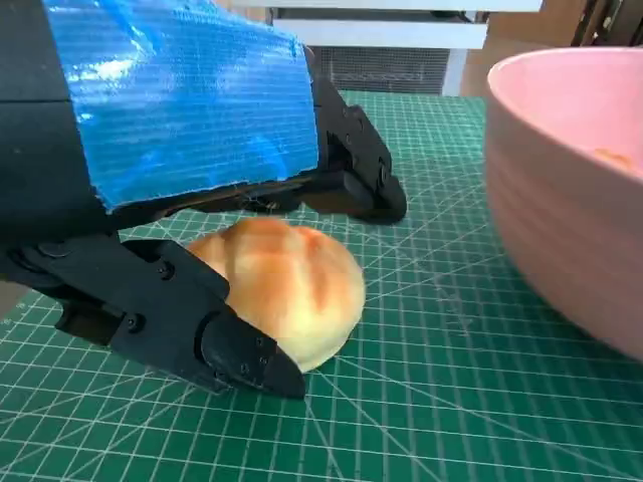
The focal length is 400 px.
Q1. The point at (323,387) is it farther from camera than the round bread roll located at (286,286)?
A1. yes

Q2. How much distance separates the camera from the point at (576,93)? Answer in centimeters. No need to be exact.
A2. approx. 22 cm

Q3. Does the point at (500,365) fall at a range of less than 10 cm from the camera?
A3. no

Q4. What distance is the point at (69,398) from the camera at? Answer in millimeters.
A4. approx. 147 mm

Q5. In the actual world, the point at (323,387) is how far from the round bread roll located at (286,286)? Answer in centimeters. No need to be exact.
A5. approx. 5 cm

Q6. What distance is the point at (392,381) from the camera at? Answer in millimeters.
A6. approx. 157 mm

